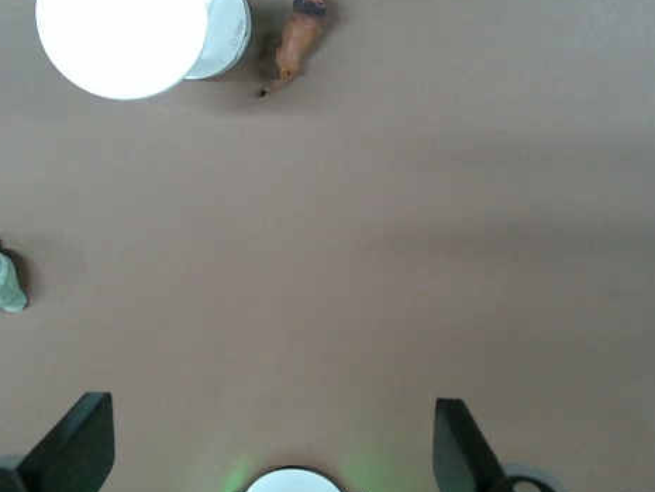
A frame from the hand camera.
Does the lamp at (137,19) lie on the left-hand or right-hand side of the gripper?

Left!

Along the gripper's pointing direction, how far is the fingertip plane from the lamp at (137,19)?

9.1 in from the fingertips.

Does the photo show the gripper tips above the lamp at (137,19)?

No.

